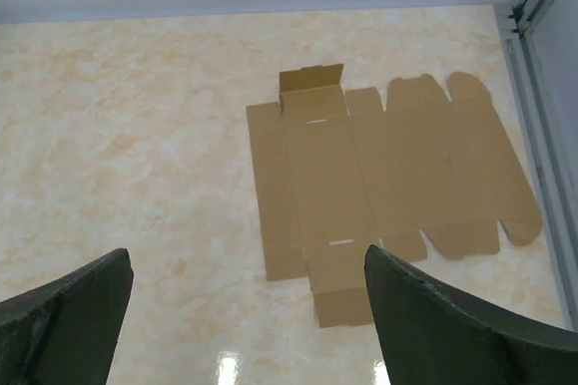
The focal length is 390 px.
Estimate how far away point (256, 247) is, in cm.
48.1
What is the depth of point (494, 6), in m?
0.598
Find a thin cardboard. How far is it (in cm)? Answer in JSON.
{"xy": [354, 175], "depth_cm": 50.4}
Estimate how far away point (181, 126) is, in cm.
56.3
